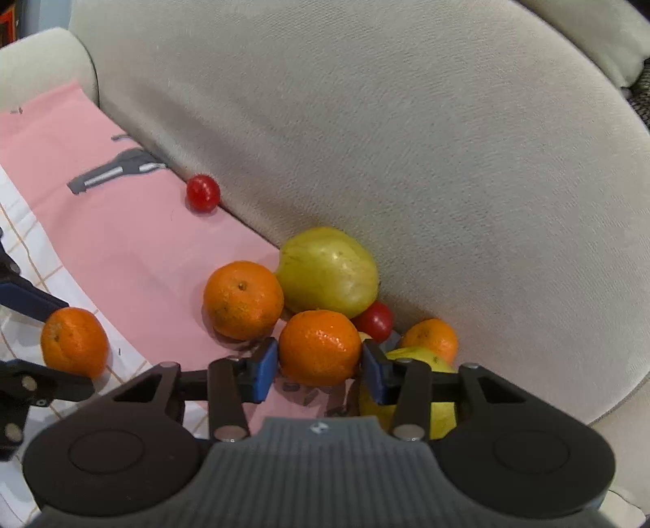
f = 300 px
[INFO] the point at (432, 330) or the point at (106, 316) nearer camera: The point at (106, 316)
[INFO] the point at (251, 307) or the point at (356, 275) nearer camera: The point at (251, 307)
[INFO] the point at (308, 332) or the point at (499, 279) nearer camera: The point at (308, 332)
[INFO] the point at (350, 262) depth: 194 mm
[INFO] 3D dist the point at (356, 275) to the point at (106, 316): 167 mm
